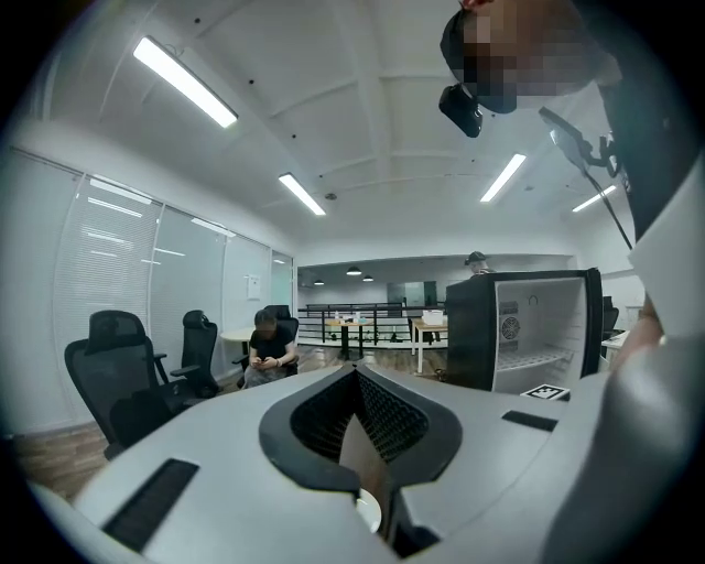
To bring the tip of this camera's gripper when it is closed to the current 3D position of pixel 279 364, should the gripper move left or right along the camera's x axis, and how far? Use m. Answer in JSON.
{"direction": "left", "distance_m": 0.641}

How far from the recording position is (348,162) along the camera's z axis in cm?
280.0

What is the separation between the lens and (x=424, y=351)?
3288 millimetres

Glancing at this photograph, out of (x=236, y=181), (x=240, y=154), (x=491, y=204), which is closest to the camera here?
(x=240, y=154)

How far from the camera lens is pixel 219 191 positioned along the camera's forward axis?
6.850 feet

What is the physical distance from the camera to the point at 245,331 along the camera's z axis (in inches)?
92.04

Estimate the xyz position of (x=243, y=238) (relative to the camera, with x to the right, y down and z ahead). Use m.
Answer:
(-2.001, -0.877, 2.692)

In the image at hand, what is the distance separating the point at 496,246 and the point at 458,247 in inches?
39.81

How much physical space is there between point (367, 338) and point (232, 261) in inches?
136.10

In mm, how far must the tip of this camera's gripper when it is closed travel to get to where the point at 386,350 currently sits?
3820

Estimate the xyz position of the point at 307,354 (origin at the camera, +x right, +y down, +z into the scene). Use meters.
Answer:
(-0.989, 1.511, 3.465)

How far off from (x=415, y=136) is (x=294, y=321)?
3394mm

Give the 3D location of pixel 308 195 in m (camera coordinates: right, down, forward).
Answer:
(-0.705, -1.464, 2.450)

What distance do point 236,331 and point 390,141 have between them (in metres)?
4.08

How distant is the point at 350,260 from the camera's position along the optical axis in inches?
159.09

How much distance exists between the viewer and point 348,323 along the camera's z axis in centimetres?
305.1

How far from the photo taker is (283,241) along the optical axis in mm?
3855

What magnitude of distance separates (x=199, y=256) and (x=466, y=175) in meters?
4.22

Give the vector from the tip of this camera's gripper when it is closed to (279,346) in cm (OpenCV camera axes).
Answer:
(-69.4, 51.4, 132.5)

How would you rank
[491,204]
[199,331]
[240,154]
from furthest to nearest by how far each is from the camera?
[491,204] > [240,154] > [199,331]

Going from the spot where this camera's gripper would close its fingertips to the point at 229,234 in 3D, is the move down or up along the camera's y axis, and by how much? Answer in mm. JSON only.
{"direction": "up", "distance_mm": 932}

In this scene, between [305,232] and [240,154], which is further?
[305,232]

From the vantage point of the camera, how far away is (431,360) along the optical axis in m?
2.73

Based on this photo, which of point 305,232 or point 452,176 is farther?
point 305,232

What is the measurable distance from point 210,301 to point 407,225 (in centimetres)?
417.1

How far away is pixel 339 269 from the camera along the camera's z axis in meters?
6.42

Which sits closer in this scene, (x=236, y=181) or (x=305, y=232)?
(x=236, y=181)
